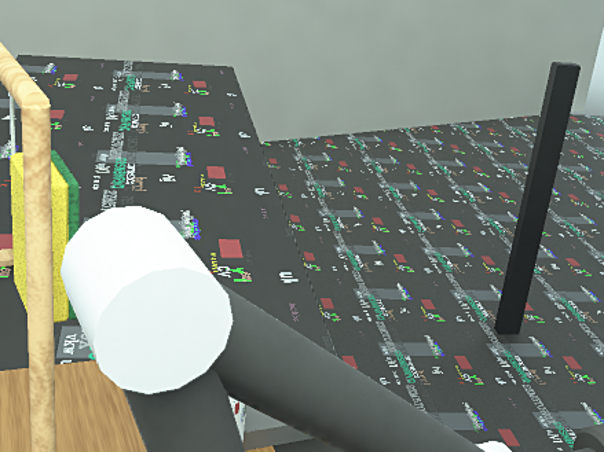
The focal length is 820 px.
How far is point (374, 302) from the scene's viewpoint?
2780mm

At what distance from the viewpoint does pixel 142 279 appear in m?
0.29

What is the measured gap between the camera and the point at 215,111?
1.75 m

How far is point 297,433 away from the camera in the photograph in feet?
2.52

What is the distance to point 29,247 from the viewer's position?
45.8cm

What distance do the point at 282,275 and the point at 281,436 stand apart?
13.59 inches

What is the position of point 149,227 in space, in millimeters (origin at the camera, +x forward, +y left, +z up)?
(321, 60, -1)

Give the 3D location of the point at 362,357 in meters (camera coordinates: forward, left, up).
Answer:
(2.459, -0.179, -0.391)

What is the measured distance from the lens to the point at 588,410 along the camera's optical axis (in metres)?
2.34

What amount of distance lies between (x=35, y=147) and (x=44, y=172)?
15mm

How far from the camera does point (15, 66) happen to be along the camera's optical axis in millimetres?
473

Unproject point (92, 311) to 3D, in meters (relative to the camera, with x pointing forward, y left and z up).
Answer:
(0.294, 0.075, -0.031)

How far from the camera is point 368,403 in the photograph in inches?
16.27

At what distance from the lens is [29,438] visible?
0.74 metres
